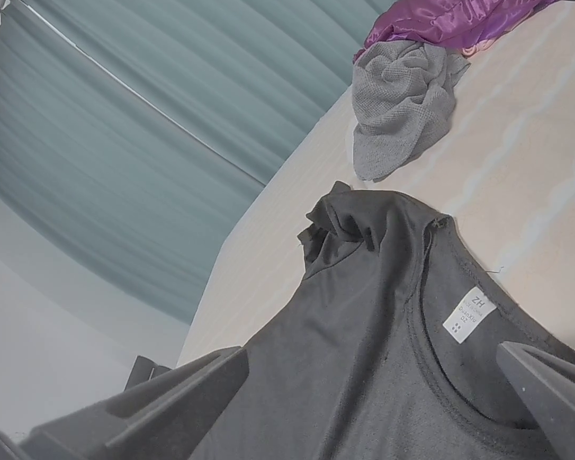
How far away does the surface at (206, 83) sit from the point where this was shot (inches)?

57.2

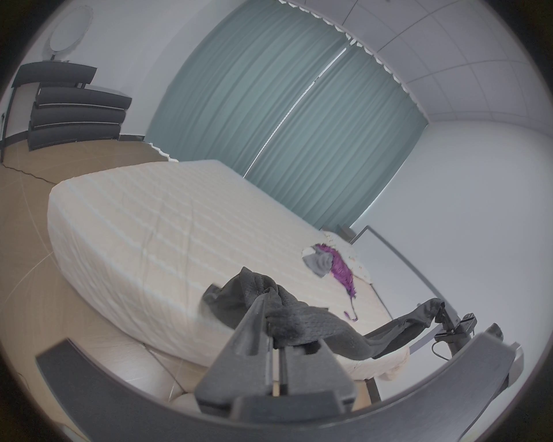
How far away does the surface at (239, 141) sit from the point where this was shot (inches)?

66.2

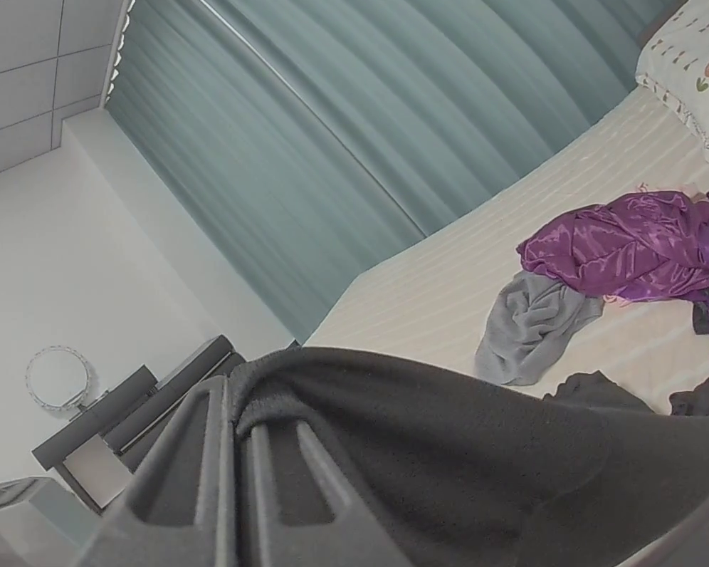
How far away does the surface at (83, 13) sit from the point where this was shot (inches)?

62.1

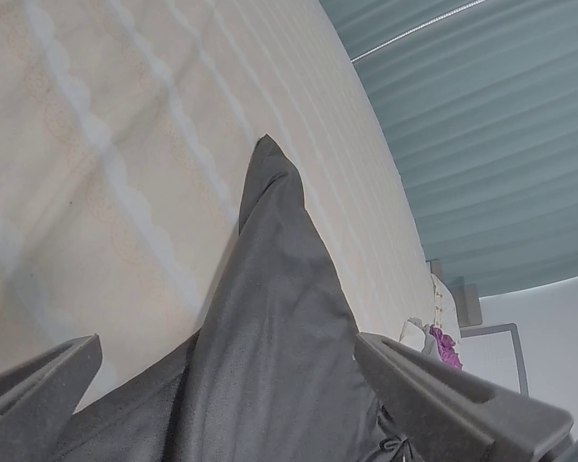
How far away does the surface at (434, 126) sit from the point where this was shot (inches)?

53.9

